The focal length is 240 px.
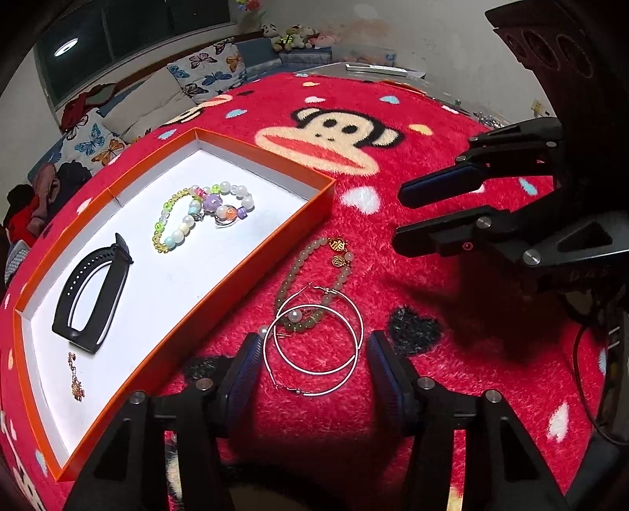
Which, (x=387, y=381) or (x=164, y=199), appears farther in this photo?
(x=164, y=199)

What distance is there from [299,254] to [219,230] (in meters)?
0.064

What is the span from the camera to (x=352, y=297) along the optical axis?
0.465 feet

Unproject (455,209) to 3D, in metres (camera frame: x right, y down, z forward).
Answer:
(0.119, -0.054, 0.175)

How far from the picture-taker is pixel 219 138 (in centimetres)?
19.6

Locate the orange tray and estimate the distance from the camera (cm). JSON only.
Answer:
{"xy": [251, 275], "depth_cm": 13.0}

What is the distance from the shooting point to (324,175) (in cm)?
15.2

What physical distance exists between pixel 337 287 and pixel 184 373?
0.343ft

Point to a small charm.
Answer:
(76, 383)

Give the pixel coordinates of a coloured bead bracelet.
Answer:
(200, 216)

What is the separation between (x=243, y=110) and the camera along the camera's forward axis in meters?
0.285

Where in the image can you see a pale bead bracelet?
[302,271]

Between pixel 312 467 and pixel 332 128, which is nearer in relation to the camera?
pixel 312 467

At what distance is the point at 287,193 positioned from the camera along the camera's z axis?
185 millimetres

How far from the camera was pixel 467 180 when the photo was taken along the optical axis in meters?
0.114

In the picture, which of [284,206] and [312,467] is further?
[284,206]

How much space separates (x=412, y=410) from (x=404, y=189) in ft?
0.404

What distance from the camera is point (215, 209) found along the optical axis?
173 mm

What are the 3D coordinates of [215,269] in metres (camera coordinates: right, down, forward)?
(-0.065, -0.002, 0.149)

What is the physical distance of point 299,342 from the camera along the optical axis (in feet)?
0.422

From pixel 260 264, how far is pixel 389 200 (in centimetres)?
11.6

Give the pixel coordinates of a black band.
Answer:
[92,291]
